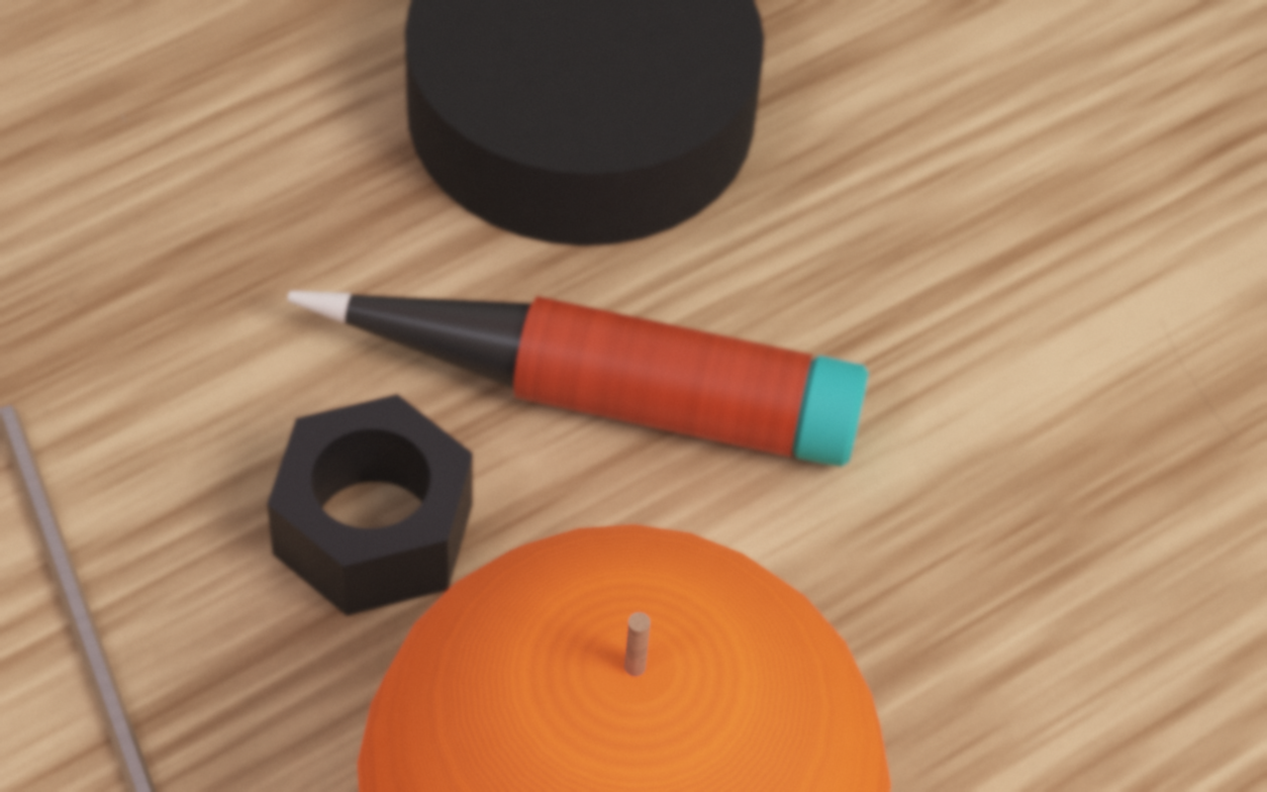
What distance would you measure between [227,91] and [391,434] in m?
0.081

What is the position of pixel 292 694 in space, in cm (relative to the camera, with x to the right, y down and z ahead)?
(-4.7, 4.1, 39.4)

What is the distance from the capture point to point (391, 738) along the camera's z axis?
0.339m

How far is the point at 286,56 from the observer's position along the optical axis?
461mm

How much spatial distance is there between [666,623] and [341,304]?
10.6 cm

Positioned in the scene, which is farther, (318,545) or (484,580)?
(318,545)

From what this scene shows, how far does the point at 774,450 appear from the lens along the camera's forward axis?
41.4 cm

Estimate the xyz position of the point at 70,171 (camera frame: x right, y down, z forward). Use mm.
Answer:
(-87, -35, 445)

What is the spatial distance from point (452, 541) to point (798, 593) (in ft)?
0.213

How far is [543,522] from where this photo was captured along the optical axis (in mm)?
412

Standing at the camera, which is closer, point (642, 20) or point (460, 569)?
point (460, 569)

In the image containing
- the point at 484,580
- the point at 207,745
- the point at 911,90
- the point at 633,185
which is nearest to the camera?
the point at 484,580

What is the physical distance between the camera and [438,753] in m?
0.331

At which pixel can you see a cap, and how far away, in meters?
[583,110], 0.434 meters

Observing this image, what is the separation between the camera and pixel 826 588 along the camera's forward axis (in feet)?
1.338

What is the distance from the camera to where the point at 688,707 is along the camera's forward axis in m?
0.328

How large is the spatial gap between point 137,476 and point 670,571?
0.346 ft

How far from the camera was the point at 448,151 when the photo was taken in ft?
1.431
